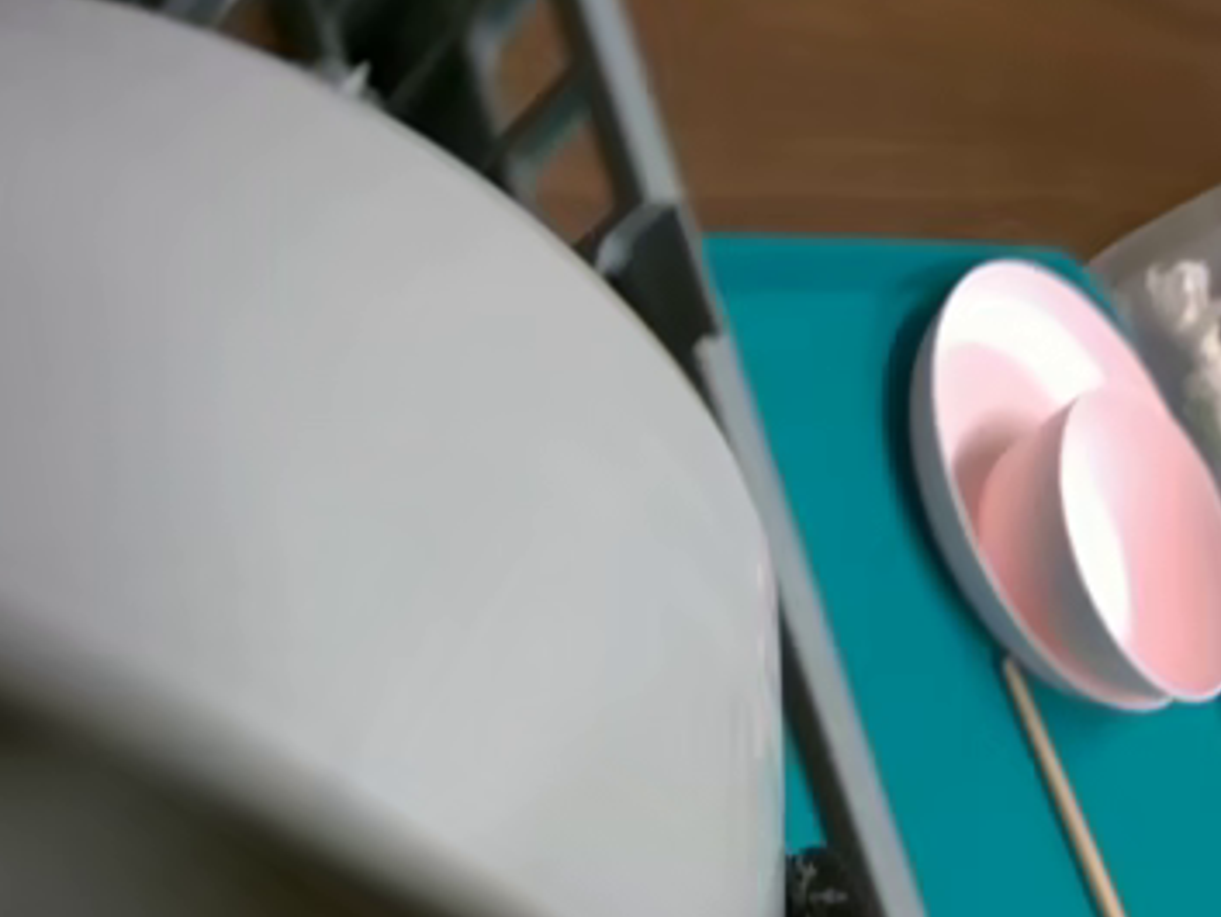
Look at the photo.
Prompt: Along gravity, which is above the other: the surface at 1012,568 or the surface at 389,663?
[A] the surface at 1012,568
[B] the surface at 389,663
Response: B

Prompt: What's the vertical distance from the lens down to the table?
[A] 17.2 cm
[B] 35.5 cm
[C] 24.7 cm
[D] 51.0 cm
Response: C

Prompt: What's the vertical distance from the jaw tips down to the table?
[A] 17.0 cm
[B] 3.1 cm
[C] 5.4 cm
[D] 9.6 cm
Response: A

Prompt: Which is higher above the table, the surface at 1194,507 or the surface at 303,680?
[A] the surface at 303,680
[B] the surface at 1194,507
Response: A

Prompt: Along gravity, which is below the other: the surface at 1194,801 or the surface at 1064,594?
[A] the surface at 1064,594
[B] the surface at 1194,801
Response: B

